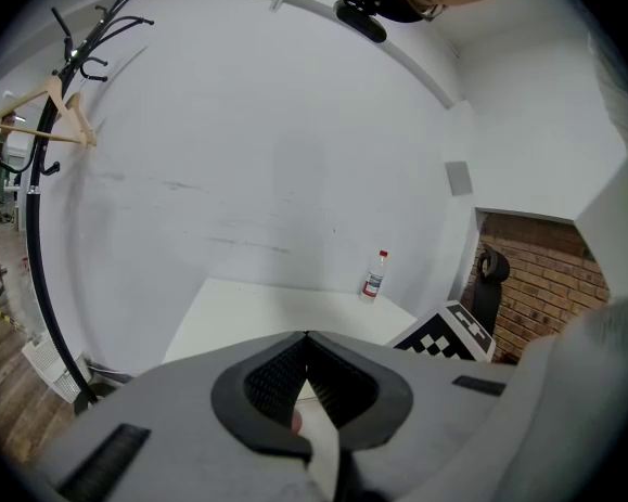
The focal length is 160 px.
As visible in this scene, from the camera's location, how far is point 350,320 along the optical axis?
0.53m

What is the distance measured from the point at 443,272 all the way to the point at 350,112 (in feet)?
4.05

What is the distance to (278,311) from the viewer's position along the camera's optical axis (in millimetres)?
463

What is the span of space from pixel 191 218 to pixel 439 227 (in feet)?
4.41

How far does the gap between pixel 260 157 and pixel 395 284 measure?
2.981ft

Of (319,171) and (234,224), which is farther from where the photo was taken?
(319,171)

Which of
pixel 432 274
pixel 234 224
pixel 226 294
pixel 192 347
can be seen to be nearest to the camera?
pixel 192 347

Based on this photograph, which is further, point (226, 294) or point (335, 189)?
point (335, 189)

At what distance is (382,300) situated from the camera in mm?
772

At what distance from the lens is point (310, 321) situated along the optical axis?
465mm

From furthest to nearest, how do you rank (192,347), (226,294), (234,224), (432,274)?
(432,274) > (234,224) > (226,294) > (192,347)

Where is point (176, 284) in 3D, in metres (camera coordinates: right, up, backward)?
(-0.500, -0.126, -0.481)

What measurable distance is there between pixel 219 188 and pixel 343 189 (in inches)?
18.40

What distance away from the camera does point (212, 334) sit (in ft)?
0.96

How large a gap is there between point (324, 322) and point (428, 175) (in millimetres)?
998

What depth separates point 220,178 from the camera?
1.554 feet

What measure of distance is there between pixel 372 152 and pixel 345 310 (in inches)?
27.05

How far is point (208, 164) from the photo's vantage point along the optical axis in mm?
448

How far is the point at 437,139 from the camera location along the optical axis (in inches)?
31.77

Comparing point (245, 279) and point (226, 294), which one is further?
point (245, 279)

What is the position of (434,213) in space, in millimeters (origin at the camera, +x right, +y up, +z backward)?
(761, 235, -894)

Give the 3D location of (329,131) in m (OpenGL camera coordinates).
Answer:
(0.065, 0.476, -0.564)

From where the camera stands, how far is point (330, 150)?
585 millimetres
